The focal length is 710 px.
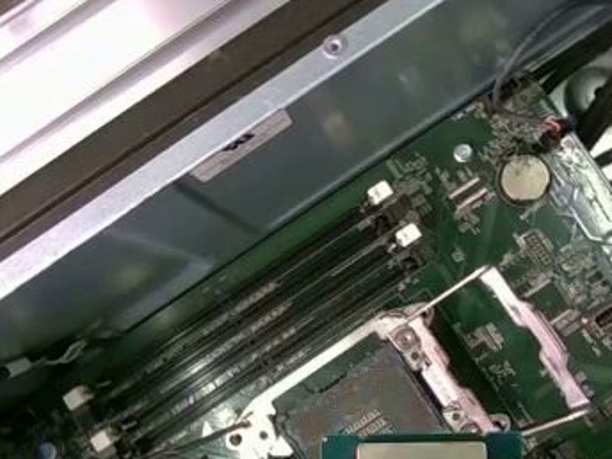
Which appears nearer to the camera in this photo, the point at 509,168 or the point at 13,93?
the point at 509,168

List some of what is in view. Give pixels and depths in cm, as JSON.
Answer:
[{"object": "cpu cover", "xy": [539, 338], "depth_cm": 25.9}]

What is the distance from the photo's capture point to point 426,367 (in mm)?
282

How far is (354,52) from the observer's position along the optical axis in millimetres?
154

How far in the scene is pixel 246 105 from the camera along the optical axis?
155 mm

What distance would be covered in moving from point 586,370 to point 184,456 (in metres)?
0.17

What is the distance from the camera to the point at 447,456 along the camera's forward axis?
150 millimetres

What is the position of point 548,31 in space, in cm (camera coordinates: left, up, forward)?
(-9.4, 7.7, 26.9)

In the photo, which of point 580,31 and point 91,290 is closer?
point 91,290

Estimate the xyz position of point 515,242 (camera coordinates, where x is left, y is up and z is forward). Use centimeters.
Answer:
(-8.8, -0.5, 28.8)

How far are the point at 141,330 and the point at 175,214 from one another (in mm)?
107

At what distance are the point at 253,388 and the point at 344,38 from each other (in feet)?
0.59

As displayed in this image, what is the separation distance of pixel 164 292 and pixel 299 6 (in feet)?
0.56

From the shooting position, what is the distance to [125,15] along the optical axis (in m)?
0.34

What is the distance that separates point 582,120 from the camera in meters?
0.30

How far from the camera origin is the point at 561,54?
306 mm

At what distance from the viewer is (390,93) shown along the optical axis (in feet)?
0.74
